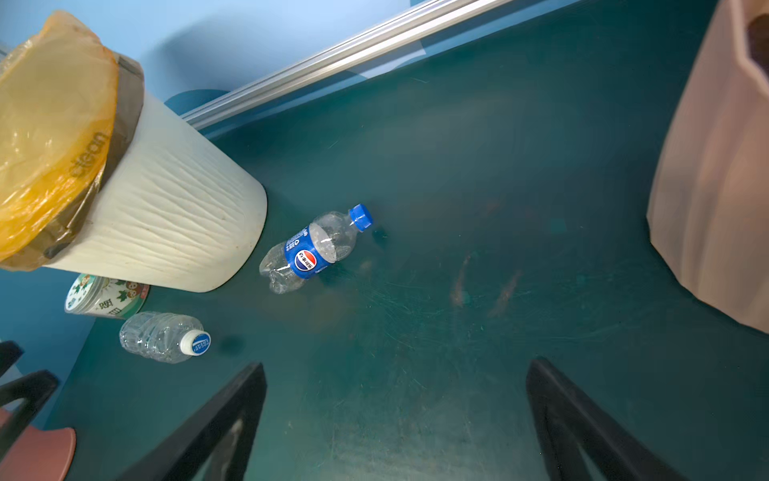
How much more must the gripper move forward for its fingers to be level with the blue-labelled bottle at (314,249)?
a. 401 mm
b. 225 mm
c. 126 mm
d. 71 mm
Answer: b. 225 mm
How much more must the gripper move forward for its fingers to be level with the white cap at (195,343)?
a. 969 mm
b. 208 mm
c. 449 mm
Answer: b. 208 mm
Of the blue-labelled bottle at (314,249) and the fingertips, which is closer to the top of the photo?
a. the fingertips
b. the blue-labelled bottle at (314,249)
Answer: b. the blue-labelled bottle at (314,249)
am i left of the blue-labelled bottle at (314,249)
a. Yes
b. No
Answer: b. No
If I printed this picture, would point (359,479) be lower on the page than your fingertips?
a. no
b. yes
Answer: b. yes
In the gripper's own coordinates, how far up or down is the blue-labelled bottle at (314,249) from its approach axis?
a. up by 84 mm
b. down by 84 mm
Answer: b. down by 84 mm
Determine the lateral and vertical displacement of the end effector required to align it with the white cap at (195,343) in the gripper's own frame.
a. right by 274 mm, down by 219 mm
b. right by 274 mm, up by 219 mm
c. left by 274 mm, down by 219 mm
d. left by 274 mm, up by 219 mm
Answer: c. left by 274 mm, down by 219 mm
